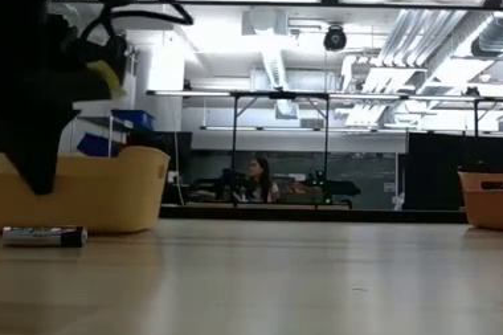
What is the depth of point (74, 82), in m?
0.29
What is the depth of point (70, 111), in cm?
34.8
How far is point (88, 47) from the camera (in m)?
0.37
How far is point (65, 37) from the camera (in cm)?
35.0
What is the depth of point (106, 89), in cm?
31.2
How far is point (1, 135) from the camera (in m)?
0.33
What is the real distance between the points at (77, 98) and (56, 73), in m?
0.02
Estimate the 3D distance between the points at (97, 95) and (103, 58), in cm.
8.7
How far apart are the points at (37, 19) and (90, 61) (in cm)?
4.9
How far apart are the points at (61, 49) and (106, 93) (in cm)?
7.4
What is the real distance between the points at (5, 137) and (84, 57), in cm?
8.7
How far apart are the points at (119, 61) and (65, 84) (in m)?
0.11
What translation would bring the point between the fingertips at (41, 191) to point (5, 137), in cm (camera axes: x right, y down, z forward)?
-0.4, -4.4, -3.8
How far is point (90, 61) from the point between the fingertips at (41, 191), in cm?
11.8
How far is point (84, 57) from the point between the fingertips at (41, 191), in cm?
11.9
